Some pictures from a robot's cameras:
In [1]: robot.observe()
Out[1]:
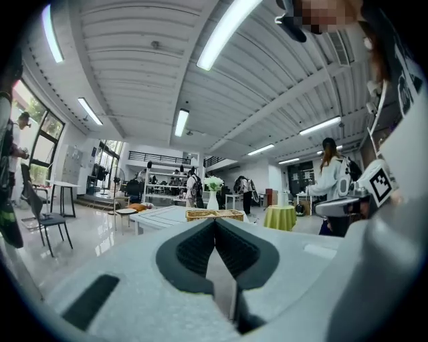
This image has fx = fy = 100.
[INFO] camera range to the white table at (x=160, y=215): 0.67 metres
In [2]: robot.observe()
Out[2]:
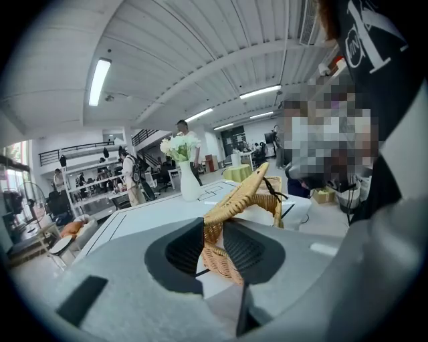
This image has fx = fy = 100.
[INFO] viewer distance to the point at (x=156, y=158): 5.24 metres
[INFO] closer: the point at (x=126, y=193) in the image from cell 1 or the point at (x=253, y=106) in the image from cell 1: the point at (x=253, y=106) in the image from cell 1
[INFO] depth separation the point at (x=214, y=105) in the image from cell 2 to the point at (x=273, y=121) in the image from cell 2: 1.16 metres
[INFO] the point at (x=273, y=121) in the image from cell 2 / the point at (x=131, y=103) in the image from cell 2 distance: 6.19 metres
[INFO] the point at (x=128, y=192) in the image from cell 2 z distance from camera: 1.59 metres
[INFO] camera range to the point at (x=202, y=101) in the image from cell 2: 3.16 metres
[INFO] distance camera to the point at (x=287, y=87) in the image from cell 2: 2.49 metres
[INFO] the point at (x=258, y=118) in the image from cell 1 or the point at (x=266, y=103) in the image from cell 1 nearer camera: the point at (x=266, y=103) in the image from cell 1
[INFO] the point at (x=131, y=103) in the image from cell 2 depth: 2.02 metres
